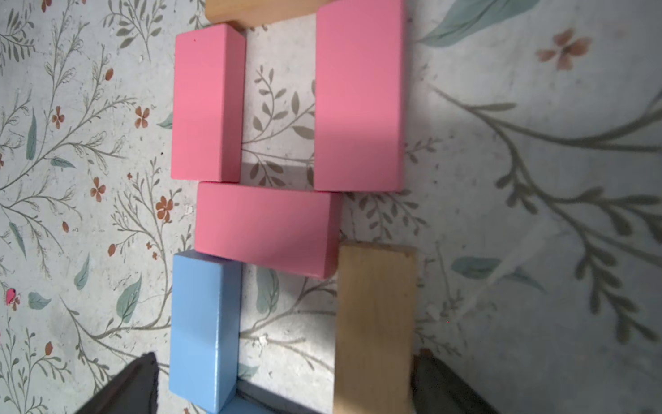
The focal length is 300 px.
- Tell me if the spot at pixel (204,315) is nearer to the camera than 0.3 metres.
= yes
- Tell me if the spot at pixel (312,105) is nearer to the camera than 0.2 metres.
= yes
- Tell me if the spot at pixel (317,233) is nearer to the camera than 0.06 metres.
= no
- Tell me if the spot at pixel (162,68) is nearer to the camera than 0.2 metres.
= yes
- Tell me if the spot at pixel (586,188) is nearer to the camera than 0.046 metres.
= no
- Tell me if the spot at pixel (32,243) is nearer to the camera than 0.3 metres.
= yes
